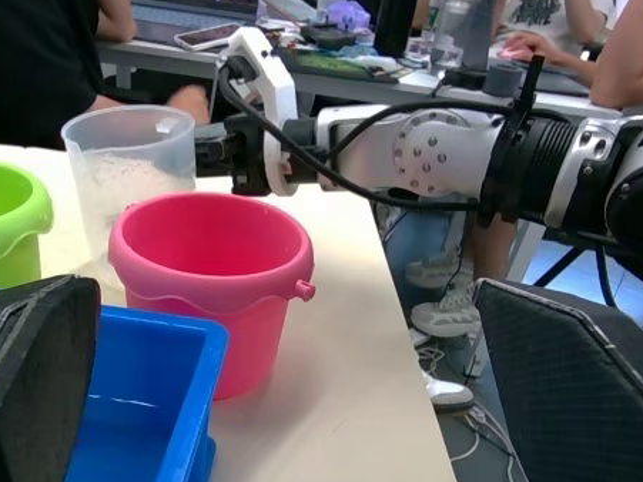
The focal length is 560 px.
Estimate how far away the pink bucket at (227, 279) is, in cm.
36.6
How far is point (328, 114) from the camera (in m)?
0.393
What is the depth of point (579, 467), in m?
0.071
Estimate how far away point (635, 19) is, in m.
0.991
